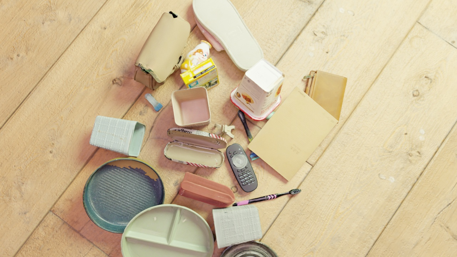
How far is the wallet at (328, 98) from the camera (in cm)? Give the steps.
Edges: (346, 77), (337, 120)
Real size across the line of sight ≈ 11.9 cm
Apparent size = √((346 − 337)² + (120 − 77)²) = 44 px
Focal length ≈ 330 px
Distance = focal length × real size ÷ apparent size = 330 × 11.9 ÷ 44 = 89.2 cm
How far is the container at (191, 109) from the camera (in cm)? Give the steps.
Edges: (191, 88), (191, 127)
Real size across the line of sight ≈ 10.2 cm
Apparent size = 127 − 88 = 39 px
Distance = focal length × real size ÷ apparent size = 330 × 10.2 ÷ 39 = 86.3 cm
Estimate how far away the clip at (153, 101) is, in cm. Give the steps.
Edges: (145, 94), (160, 109)
Real size across the line of sight ≈ 6.0 cm
Apparent size = √((160 − 145)² + (109 − 94)²) = 21 px
Distance = focal length × real size ÷ apparent size = 330 × 6.0 ÷ 21 = 94.3 cm
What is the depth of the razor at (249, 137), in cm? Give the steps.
Edges: (240, 110), (255, 159)
Real size across the line of sight ≈ 14.2 cm
Apparent size = √((255 − 240)² + (159 − 110)²) = 51 px
Distance = focal length × real size ÷ apparent size = 330 × 14.2 ÷ 51 = 91.9 cm
